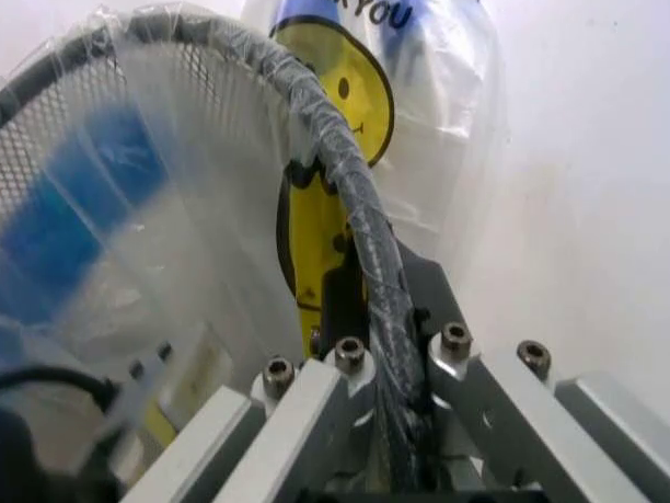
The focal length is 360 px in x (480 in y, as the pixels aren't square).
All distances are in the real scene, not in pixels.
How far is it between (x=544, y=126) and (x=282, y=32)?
0.28 metres

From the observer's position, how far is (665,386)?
376mm

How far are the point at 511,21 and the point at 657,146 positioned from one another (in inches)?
6.39

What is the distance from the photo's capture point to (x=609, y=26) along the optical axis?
33.0 centimetres

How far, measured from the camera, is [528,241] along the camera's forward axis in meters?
0.38

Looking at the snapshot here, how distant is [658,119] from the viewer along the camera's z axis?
1.080 feet

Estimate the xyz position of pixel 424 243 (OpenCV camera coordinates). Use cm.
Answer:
(9.6, -0.6, 38.4)

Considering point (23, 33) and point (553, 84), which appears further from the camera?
point (23, 33)

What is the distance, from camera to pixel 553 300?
15.18 inches

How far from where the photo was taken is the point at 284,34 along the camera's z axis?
367 millimetres

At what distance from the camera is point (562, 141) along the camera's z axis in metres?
0.35

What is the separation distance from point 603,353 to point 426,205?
232 millimetres

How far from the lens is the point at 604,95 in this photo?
13.33 inches

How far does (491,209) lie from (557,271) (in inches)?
3.40

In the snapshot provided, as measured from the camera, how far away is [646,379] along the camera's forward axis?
379 mm

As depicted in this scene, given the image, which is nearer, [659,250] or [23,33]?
[659,250]

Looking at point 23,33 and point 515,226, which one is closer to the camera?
point 515,226

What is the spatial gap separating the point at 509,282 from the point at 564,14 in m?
0.21

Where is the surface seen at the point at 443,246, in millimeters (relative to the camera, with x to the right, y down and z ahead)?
(118, -4, 384)

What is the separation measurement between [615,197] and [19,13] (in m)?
0.80

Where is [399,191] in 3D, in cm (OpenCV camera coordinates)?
(6.8, -4.7, 37.6)
